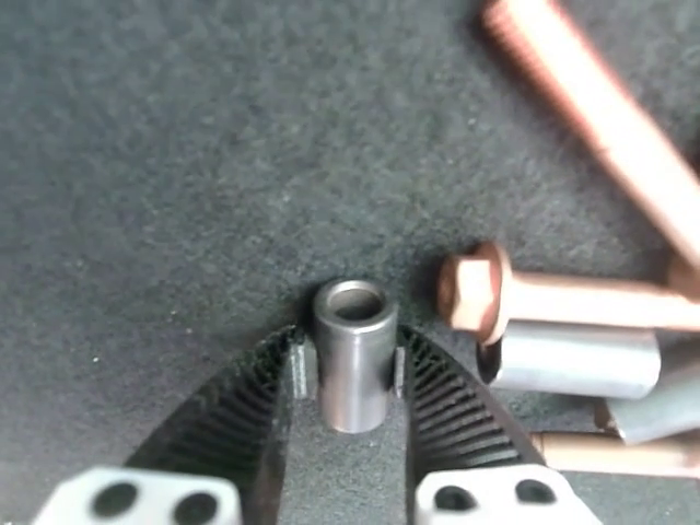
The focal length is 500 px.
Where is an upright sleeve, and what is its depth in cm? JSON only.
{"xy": [352, 365], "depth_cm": 11.2}
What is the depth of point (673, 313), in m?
0.110
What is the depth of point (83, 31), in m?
0.091
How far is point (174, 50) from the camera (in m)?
0.092
